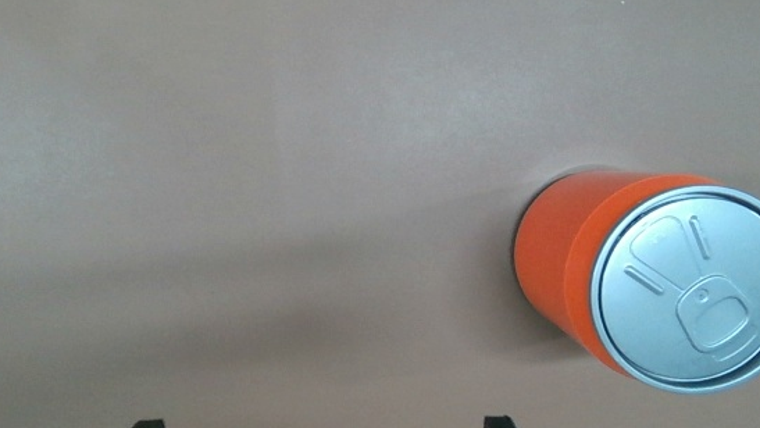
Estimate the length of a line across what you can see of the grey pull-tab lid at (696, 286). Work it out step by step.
Actual size ≈ 16.4 cm
Endpoints: (696, 186), (696, 391)
Size in pixels = 391 - 186 = 205 px
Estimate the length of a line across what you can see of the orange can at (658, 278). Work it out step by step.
Actual size ≈ 16.8 cm
Endpoints: (653, 384), (663, 175)
Size in pixels = √((663 - 653)² + (384 - 175)²) = 209 px
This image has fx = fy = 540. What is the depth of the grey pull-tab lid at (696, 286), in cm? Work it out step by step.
Depth = focal length × actual size / size in pixels = 540 × 16.4 / 205 = 43.2 cm
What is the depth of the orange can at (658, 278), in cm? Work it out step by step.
Depth = focal length × actual size / size in pixels = 540 × 16.8 / 209 = 43.4 cm
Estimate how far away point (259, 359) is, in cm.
63.9
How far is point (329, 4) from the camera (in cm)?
58.2
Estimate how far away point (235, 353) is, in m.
0.639
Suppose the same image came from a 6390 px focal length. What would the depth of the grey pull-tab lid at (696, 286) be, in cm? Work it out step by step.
Depth = focal length × actual size / size in pixels = 6390 × 16.4 / 205 = 511.2 cm
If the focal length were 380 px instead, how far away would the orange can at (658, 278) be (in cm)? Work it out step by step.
Depth = focal length × actual size / size in pixels = 380 × 16.8 / 209 = 30.5 cm
